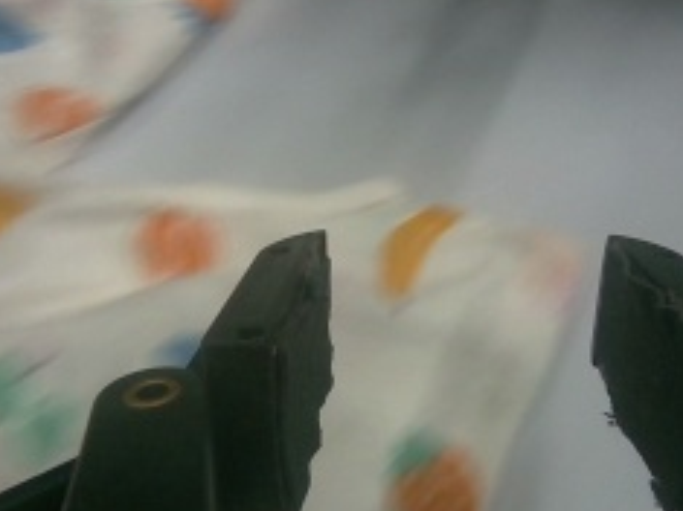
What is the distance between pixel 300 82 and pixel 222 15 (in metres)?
0.06

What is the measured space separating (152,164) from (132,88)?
0.04 metres

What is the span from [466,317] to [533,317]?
2.0 cm

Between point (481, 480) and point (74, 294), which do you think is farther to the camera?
point (74, 294)

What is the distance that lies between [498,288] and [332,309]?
0.170 ft

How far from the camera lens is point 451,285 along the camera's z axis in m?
0.20

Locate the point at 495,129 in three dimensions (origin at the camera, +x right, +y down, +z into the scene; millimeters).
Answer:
(58, -47, 232)

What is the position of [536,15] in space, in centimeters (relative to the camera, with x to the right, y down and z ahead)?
(8.5, -10.5, 26.9)

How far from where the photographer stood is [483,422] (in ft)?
0.56

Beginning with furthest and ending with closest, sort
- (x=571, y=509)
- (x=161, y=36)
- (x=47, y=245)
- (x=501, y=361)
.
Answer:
(x=161, y=36) → (x=47, y=245) → (x=501, y=361) → (x=571, y=509)

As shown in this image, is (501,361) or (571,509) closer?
(571,509)

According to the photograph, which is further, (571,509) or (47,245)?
(47,245)

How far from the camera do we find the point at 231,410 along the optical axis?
2.77 inches

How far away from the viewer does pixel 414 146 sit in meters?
0.23

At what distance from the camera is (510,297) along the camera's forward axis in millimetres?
191

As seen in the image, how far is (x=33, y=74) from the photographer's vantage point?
24.8 centimetres

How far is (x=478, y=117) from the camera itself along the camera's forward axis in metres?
0.24

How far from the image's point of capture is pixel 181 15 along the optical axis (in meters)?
0.26

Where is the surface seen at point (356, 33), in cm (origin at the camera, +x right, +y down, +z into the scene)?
(0.7, -9.4, 26.8)

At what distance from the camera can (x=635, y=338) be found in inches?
3.42

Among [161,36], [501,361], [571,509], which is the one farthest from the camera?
[161,36]
